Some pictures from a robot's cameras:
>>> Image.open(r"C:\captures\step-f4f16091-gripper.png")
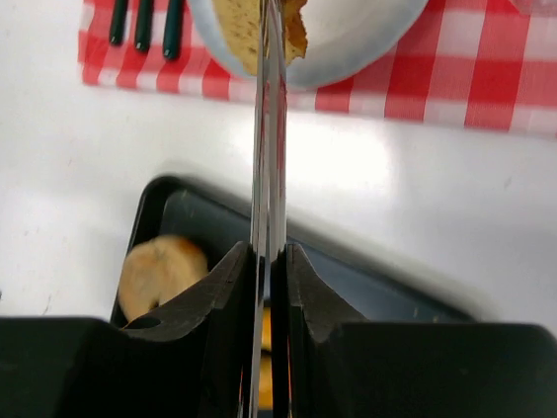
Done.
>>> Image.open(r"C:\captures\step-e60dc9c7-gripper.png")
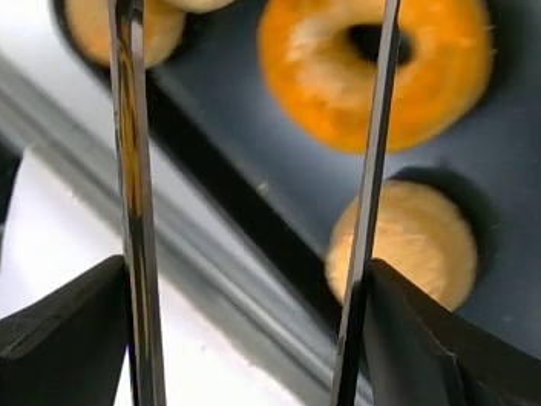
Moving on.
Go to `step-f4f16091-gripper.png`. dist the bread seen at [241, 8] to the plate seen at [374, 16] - 4 in
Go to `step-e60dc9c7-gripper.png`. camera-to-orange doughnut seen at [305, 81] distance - 10 in
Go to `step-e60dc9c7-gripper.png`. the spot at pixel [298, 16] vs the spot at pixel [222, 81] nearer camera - the spot at pixel [298, 16]
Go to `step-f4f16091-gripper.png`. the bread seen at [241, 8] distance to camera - 8 in
